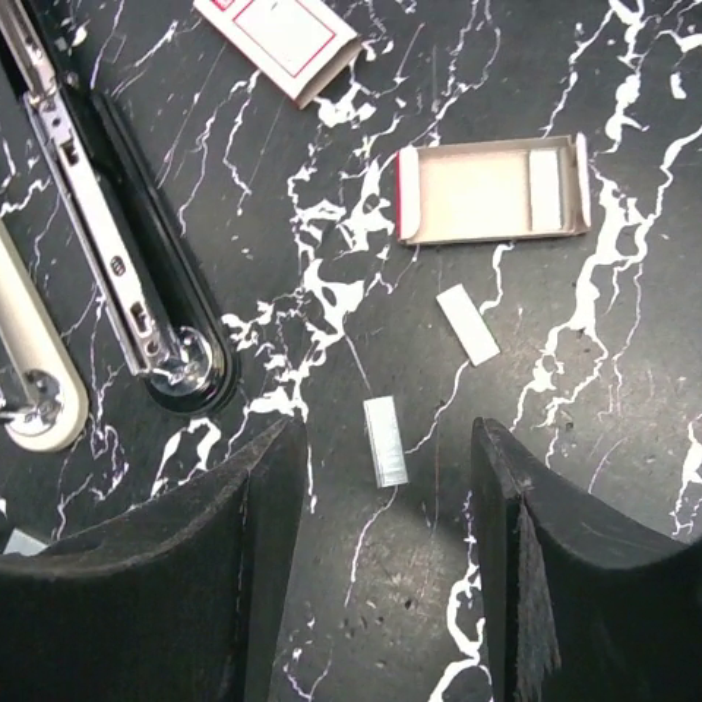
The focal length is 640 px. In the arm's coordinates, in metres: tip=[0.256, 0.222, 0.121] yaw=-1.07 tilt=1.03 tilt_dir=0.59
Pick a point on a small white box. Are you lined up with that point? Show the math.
Small white box: pixel (290, 35)
Where the gripper would land if it went straight down: (437, 441)
Offset right in the picture ≈ -0.058 m
Offset up in the picture ≈ 0.173 m
Picture right, in the arm's axes = (cos(yaw), sin(yaw)) = (cos(-1.07), sin(-1.07)) = (0.480, -0.877)
Picture up, in the arm's axes = (-sin(yaw), cos(yaw)) = (0.877, 0.480)
Move = offset right × picture right + offset up × picture up = -0.058 × (0.480, -0.877) + 0.173 × (0.877, 0.480) = (0.124, 0.134) m
Target = tip + move = (0.256, 0.222) + (0.124, 0.134) = (0.380, 0.356) m
Distance to move = √(0.124² + 0.134²) = 0.183 m
Lined up (within 0.02 m)? 0.183 ≥ 0.02, so no
